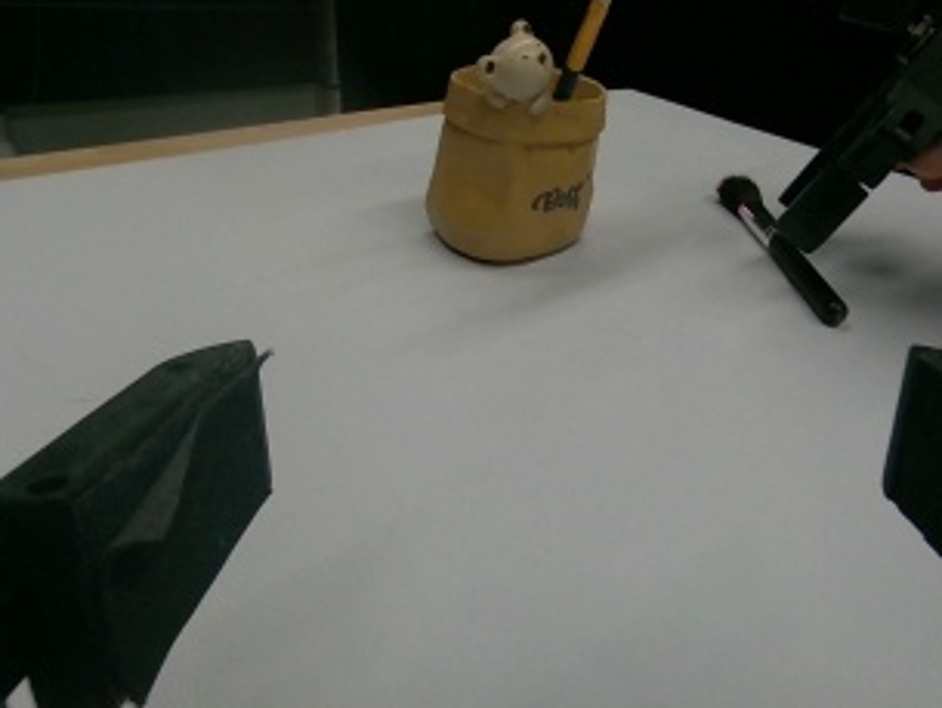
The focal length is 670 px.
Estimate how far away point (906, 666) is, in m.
0.168
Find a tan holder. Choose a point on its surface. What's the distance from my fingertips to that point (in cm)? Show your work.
Where the fingertips would meet: pixel (567, 382), depth ≈ 11.4 cm
Tan holder: pixel (517, 159), depth ≈ 29.7 cm
Ahead = object depth - fingertip depth = 29.7 - 11.4 = 18.3 cm
Right of the fingertips ≈ -0.7 cm
Down from the fingertips ≈ -8.7 cm
Total distance = sqrt(ahead^2 + right^2 + down^2) = sqrt(18.3^2 + (-0.7)^2 + (-8.7)^2) = 20.3 cm
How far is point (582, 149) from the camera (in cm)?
31.3
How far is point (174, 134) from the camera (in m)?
1.604
